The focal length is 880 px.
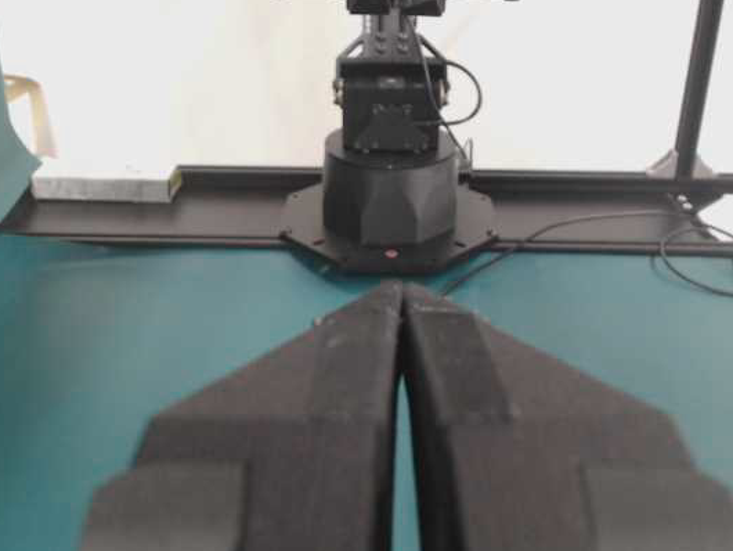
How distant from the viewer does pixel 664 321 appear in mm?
701

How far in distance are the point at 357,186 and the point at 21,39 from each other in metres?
0.557

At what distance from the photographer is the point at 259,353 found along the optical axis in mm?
667

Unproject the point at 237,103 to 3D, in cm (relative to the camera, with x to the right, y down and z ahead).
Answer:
(-16.1, -21.4, 108.9)

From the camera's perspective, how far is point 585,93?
1063 mm

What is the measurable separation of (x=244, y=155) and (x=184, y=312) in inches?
39.57

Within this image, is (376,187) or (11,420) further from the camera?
(376,187)

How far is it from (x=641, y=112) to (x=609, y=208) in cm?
24.9

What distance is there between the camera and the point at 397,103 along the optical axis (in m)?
0.754

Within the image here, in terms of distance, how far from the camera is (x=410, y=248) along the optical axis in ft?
2.554

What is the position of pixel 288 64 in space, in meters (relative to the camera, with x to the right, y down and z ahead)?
(-0.094, -0.255, 1.059)

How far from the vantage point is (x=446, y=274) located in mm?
764

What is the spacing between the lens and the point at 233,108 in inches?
43.08

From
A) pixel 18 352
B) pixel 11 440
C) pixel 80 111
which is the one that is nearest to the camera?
pixel 11 440

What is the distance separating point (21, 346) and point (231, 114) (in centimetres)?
50.7

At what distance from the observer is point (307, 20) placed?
3.374ft

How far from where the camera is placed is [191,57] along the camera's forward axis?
1.063 m

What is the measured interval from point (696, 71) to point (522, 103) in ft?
0.735

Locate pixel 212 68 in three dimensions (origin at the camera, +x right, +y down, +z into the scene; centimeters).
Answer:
(-18.8, -25.2, 106.8)

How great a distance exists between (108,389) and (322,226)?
2.349 feet

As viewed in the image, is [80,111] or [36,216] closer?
[36,216]

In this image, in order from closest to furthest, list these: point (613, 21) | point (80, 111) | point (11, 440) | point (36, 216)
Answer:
point (11, 440) → point (36, 216) → point (613, 21) → point (80, 111)
